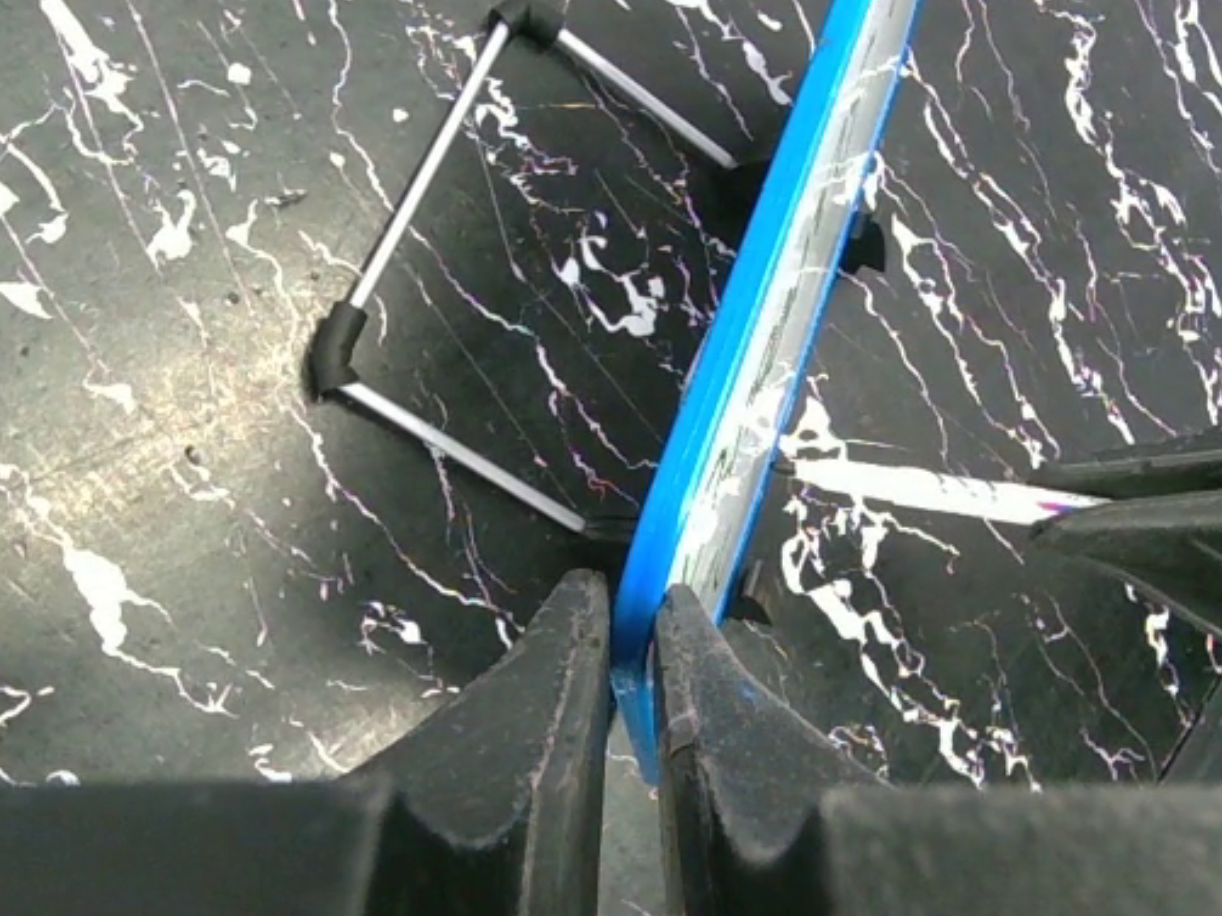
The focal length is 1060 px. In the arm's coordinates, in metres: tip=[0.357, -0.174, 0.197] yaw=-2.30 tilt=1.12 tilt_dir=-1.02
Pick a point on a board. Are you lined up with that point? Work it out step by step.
Board: at (703, 501)
Spot straight below the gripper: (312, 619)
Gap right in the picture ≈ 0.006 m
Gap up in the picture ≈ 0.012 m
Picture right, in the arm's axes = (cos(yaw), sin(yaw)) = (cos(-2.30), sin(-2.30)) = (-0.666, -0.746)
Picture up, in the arm's axes = (-sin(yaw), cos(yaw)) = (0.746, -0.666)
Move = gap right * picture right + gap up * picture up = 0.006 * (-0.666, -0.746) + 0.012 * (0.746, -0.666) = (0.005, -0.012) m
Target = tip + move = (0.357, -0.174) + (0.005, -0.012) = (0.362, -0.186) m
Distance to move = sqrt(0.005^2 + (-0.012)^2) = 0.013 m
Lined up (within 0.02 m)? 0.013 < 0.02, so yes
